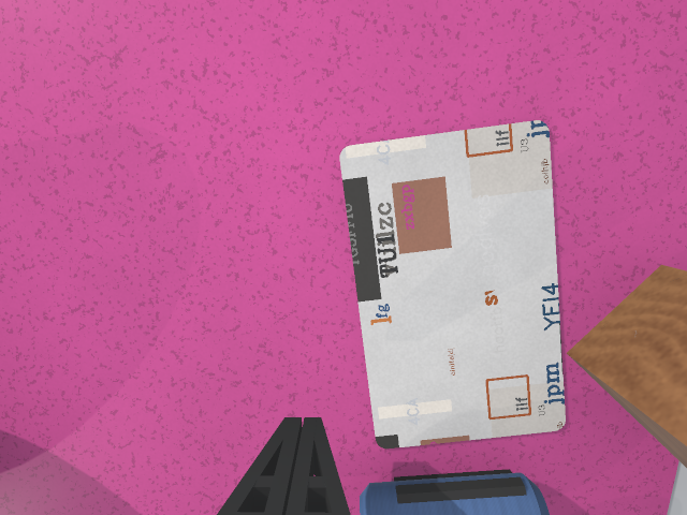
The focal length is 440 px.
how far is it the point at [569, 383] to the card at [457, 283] 4.3 cm
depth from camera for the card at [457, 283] 12.0 cm or so.
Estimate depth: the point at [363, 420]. Its depth is about 12.7 cm.
